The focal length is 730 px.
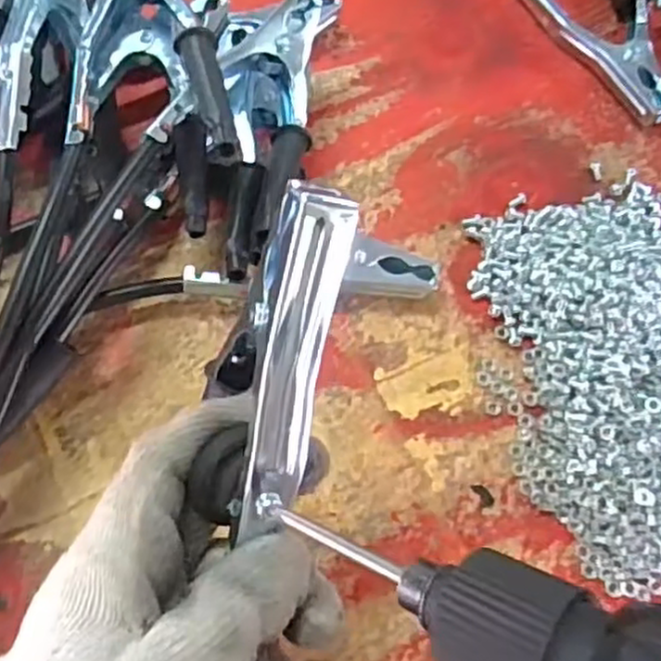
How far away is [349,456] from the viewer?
0.39m

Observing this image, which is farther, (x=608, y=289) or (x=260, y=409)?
(x=608, y=289)

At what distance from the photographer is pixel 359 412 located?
1.291 ft

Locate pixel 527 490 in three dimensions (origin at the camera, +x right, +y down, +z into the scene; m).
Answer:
(0.102, 0.082, 0.389)

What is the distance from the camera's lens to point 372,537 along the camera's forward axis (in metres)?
0.38

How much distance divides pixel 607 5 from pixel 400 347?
29.4 centimetres

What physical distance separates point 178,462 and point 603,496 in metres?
0.24

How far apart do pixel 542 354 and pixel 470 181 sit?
116 mm

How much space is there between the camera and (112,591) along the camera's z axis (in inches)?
8.29

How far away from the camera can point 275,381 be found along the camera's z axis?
0.22 m

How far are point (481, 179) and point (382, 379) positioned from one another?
14.3cm

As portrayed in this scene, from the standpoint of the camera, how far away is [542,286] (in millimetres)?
410

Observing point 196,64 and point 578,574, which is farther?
point 578,574

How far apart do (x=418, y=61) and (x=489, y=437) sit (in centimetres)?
24.7

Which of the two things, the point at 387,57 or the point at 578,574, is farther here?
the point at 387,57

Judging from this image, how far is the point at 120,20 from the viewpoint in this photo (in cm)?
36.6

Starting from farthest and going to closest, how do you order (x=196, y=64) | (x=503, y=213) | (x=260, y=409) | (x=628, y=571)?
(x=503, y=213)
(x=628, y=571)
(x=196, y=64)
(x=260, y=409)

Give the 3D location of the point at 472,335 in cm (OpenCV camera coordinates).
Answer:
(7.9, 0.2, 41.4)

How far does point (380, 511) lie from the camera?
1.249 ft

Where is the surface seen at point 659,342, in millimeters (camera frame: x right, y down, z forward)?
(181, 6, 411)

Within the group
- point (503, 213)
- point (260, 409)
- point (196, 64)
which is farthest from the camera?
point (503, 213)

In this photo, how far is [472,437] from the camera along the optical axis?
1.299 ft

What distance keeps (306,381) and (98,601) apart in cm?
8.5
